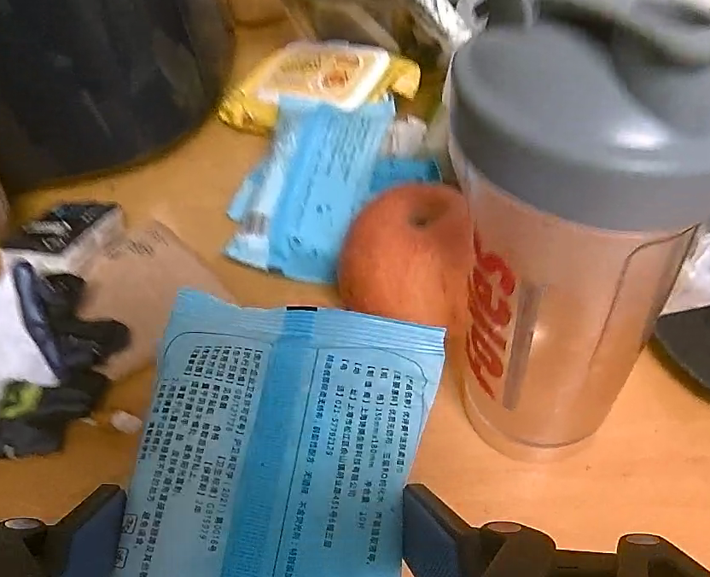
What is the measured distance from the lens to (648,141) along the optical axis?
140 mm

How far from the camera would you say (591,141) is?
0.14 metres

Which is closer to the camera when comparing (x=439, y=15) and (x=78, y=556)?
(x=78, y=556)

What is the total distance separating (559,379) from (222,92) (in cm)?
35.4

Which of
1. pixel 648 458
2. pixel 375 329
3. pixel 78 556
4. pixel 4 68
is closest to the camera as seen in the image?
pixel 78 556

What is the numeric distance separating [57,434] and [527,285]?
0.23m

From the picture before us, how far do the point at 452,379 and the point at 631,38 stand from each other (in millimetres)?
193

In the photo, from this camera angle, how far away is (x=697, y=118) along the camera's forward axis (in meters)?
0.14

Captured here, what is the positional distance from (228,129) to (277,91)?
2.08 inches

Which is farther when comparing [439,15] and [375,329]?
[439,15]

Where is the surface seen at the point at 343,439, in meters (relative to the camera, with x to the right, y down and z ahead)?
(-0.002, 0.034, 0.144)

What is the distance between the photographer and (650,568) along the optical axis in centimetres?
8.6

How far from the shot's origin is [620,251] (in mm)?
164

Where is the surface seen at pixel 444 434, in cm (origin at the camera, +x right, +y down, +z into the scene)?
(4.0, 6.3, 27.7)

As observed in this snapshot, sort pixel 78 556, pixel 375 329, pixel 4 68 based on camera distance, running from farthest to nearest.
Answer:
1. pixel 4 68
2. pixel 375 329
3. pixel 78 556

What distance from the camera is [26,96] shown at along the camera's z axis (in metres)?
0.35

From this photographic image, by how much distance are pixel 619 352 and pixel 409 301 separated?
0.10 meters

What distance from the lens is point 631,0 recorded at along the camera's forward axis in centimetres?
13.9

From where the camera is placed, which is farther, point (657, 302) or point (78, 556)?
point (657, 302)

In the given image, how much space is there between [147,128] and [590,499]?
0.35 m

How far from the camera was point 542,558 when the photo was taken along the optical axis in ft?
0.30

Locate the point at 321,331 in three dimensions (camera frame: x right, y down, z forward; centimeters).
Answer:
(-0.8, 1.1, 15.9)

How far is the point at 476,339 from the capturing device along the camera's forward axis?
23.8cm
